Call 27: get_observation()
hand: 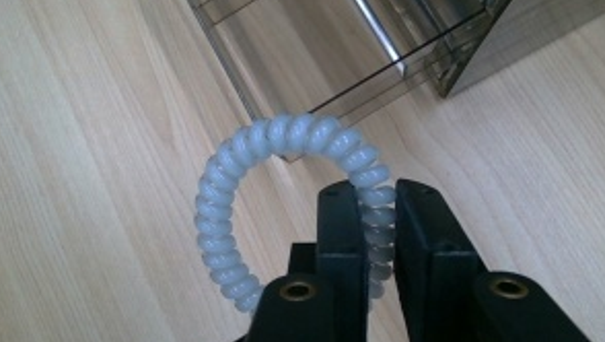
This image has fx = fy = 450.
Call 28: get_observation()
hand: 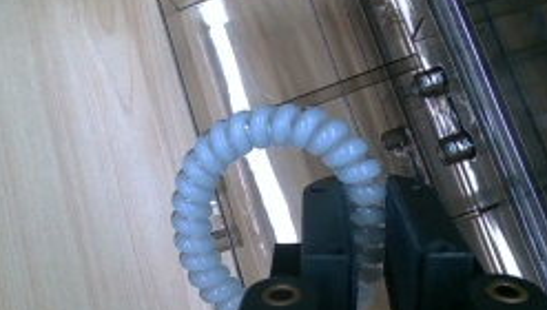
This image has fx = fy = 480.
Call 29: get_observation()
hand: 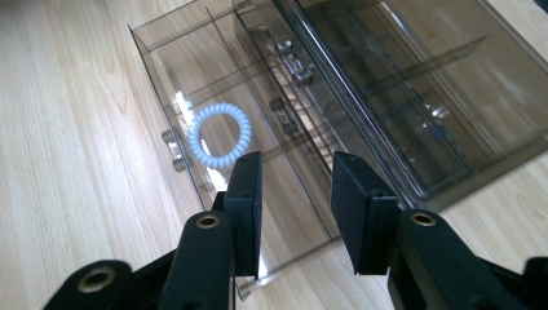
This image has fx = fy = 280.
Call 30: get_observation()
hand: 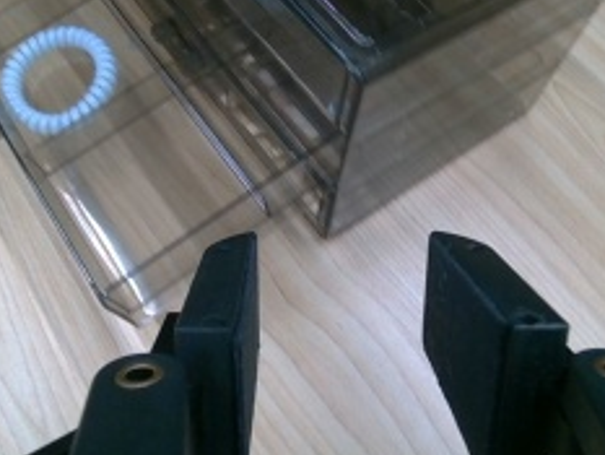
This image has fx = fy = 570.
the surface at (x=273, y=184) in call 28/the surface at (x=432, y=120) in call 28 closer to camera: the surface at (x=432, y=120) in call 28
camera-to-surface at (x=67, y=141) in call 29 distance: 246 mm
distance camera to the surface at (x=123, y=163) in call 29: 242 mm
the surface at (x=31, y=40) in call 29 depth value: 280 mm
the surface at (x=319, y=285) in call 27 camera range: 72 mm
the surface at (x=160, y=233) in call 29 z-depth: 223 mm
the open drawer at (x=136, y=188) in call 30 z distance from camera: 259 mm
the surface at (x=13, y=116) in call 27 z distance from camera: 246 mm
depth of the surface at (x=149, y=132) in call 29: 253 mm
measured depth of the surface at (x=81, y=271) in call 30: 239 mm
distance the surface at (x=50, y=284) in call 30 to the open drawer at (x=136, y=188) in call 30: 56 mm
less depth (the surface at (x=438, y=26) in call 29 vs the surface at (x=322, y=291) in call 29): the surface at (x=322, y=291) in call 29
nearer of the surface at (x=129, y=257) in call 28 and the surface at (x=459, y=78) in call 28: the surface at (x=459, y=78) in call 28
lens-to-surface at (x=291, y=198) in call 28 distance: 250 mm
